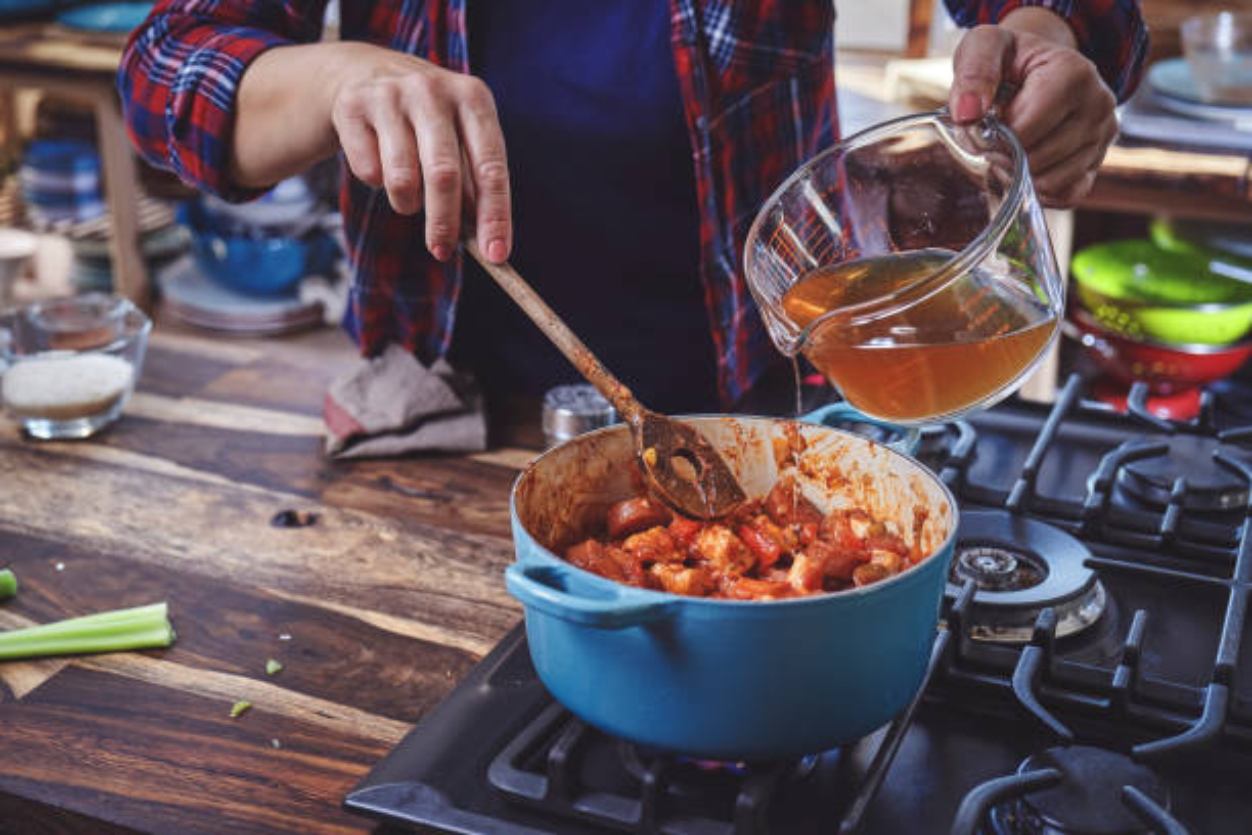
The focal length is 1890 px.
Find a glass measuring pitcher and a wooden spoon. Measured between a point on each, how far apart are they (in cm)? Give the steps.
Glass measuring pitcher: pixel (909, 267), depth: about 100.2 cm
Wooden spoon: pixel (651, 430), depth: about 96.9 cm
Difference in the image plane: about 16.2 cm
Depth difference = 100.2 - 96.9 = 3.3 cm
Total distance = sqrt(difference in the image plane^2 + depth difference^2) = sqrt(16.2^2 + 3.3^2) = 16.5 cm
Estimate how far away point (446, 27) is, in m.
1.221
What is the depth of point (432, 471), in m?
1.189
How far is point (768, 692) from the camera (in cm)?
81.9
